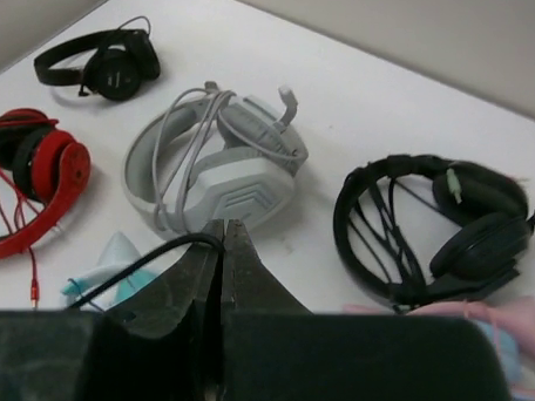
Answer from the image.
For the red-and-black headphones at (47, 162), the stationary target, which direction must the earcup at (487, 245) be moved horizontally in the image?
left
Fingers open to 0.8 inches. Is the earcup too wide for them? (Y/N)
Y
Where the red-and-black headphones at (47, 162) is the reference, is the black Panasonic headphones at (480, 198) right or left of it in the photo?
right
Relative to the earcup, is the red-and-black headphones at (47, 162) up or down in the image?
up
